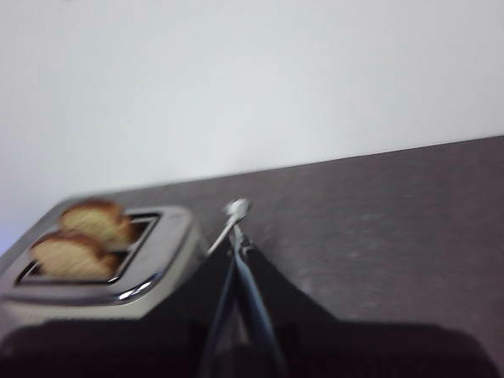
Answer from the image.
Query: Which way and how far, on each of its three axes, should the hand travel to reach the bread near <68, 254> (m)?
Result: I'd say 0.193 metres left, 0.178 metres down and 0.266 metres forward.
Query: The toaster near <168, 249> sideways from the fingers: how far (m)?
Result: I'd say 0.076 metres left.
Query: Say whether the brown crust near <77, 237> is less than 0.5 metres from the pincer tips. Yes or no?
Result: yes
